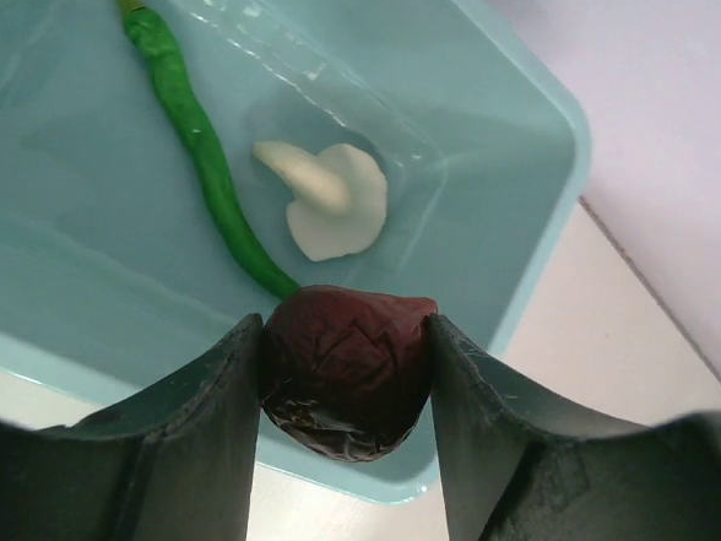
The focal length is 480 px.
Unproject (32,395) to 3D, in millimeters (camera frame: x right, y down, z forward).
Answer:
(-192, 73, 274)

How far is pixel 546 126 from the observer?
0.243 meters

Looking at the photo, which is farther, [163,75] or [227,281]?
[227,281]

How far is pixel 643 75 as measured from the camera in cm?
30.1

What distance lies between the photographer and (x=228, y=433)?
0.099 meters

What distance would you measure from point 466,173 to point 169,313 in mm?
204

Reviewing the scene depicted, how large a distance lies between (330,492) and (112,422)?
32.9 cm

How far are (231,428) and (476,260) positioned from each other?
18.8cm

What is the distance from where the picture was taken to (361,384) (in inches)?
4.43

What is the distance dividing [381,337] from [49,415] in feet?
0.848

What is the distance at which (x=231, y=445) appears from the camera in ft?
0.333

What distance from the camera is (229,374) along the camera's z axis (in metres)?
0.100

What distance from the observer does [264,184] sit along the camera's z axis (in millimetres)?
314

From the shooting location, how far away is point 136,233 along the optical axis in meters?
0.284

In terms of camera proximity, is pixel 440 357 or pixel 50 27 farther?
pixel 50 27

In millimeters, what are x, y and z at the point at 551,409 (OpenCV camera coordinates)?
(31, 22, 77)

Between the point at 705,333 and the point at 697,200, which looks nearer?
the point at 697,200

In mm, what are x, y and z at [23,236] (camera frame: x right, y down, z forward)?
(-185, -19, 256)

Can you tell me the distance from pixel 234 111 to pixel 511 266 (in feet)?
0.643

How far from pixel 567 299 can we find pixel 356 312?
0.383 m

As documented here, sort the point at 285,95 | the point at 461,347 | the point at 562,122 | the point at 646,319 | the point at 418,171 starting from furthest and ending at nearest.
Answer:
the point at 646,319
the point at 418,171
the point at 285,95
the point at 562,122
the point at 461,347

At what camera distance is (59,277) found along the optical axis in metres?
0.252

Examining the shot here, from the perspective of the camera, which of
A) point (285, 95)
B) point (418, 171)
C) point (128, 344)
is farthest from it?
point (418, 171)
